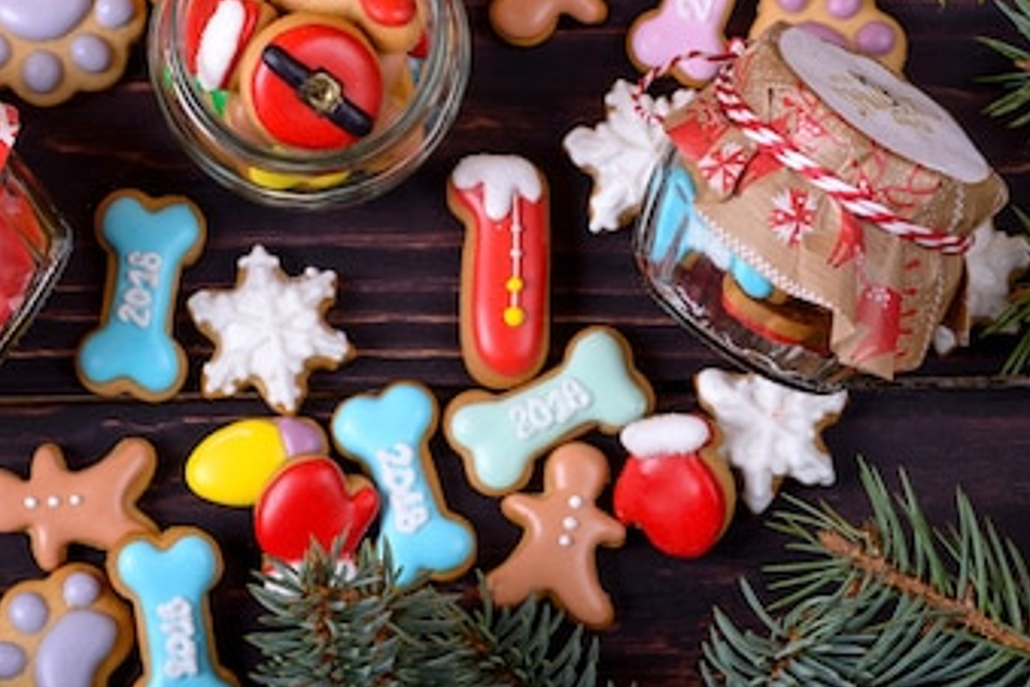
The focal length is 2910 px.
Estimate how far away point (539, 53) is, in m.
0.78
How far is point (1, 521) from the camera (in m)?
0.77
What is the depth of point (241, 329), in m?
0.77
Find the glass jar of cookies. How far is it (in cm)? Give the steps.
Pixel: (815, 214)
Endpoints: (706, 86), (928, 348)
Apparent size = √((928 − 706)² + (348 − 86)²) = 343 px
Real size ≈ 8.2 cm
Depth = focal length × real size ÷ apparent size = 2910 × 8.2 ÷ 343 = 69.6 cm
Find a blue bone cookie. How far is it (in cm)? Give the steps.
Pixel: (405, 481)
Endpoints: (375, 396), (442, 576)
Apparent size = √((442 − 375)² + (576 − 396)²) = 192 px
Real size ≈ 5.0 cm
Depth = focal length × real size ÷ apparent size = 2910 × 5.0 ÷ 192 = 75.8 cm
